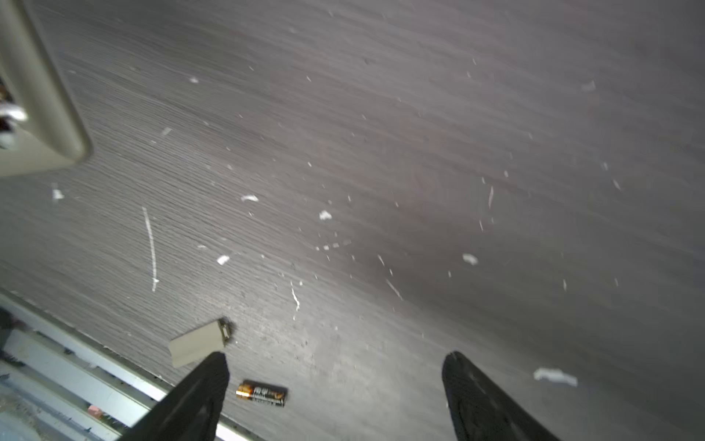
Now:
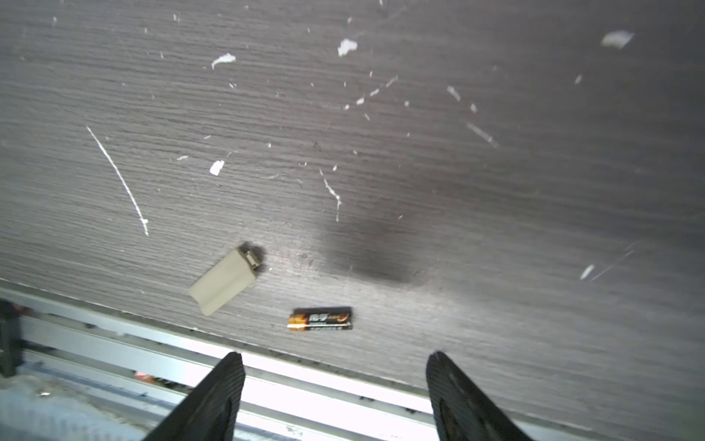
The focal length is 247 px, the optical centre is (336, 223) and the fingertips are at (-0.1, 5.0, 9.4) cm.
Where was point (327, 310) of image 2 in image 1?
[269, 386]
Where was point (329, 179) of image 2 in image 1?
[295, 289]
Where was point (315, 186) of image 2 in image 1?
[285, 292]
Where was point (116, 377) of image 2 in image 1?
[70, 406]
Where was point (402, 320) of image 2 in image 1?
[322, 409]
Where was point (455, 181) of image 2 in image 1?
[374, 314]
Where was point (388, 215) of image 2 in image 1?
[328, 325]
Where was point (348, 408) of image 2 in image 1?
out of view
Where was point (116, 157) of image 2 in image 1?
[155, 231]
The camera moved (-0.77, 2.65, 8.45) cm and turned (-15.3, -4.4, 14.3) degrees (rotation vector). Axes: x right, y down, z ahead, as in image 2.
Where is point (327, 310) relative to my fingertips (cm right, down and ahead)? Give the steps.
Same point in image 1: (269, 386)
Lens distortion: small
With the camera's turn undone = (269, 386) rotated by (15.3, 4.4, -14.3) degrees = (325, 310)
Parallax in x = 325 - 327 = -2 px, too small to triangulate
Depth ≈ 17.0 cm
Right of the camera ≈ -0.6 cm
Down from the camera ≈ 5.6 cm
From the fingertips = (right, down, depth) - fingertips = (-0.6, 5.6, 17.0) - (-0.1, 5.0, 9.4) = (-0.5, 0.6, 7.6) cm
If I closed now, would that point be between the fingertips? no
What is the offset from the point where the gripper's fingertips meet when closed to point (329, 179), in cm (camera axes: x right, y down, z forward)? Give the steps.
Same point in image 1: (295, 289)
Lens distortion: small, but non-square pixels can throw off triangulation
Depth ≈ 15.4 cm
Right of the camera = (x - centre x) · depth / focal length = (329 - 336) · 15.4 / 247 = -0.4 cm
Down from the camera = (y - centre y) · depth / focal length = (179 - 223) · 15.4 / 247 = -2.7 cm
From the fingertips = (right, down, depth) - fingertips = (-0.4, -2.7, 15.4) - (-0.1, 5.0, 9.4) = (-0.3, -7.7, 6.0) cm
If I closed now, would that point be between the fingertips? no
